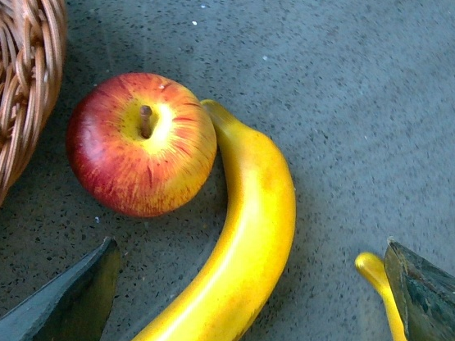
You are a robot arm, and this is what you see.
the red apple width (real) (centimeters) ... 6.6
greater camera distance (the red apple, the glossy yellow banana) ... glossy yellow banana
